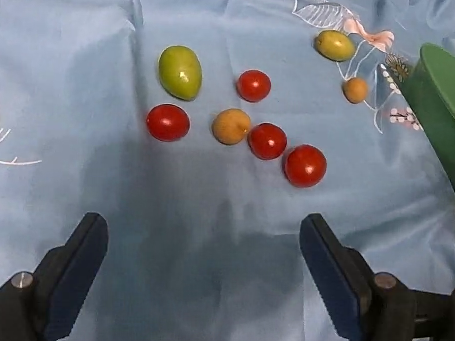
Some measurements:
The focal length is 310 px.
width of the red tomato at (169, 123) in scene: 3.0 centimetres
the big green fruit at (180, 68) grip opening: 3.3 centimetres
distance between the blue cloth at (1, 93) and the red tomato at (169, 123): 13.2 centimetres
